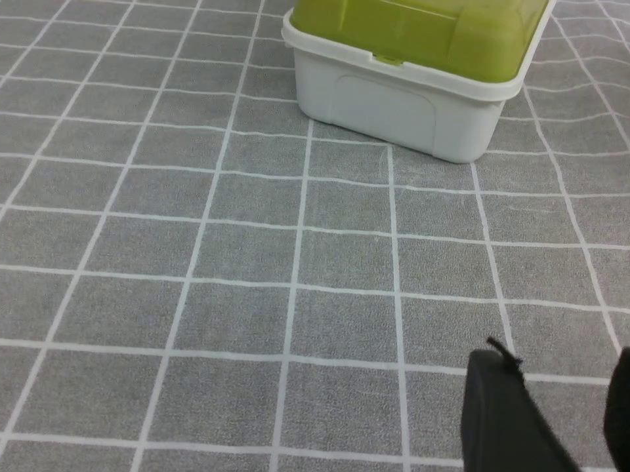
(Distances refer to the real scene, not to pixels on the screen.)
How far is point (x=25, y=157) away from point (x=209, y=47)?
Close to 18.1 centimetres.

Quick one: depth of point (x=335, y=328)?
The camera is 27.8 centimetres from point (x=335, y=328).

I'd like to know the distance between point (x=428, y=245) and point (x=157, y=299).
Roughly 14.4 centimetres in a straight line.

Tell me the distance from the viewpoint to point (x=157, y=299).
About 28.4 centimetres from the camera.

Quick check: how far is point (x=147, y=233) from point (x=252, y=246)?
Best guess: 5.6 centimetres.

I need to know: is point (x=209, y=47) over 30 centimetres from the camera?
yes

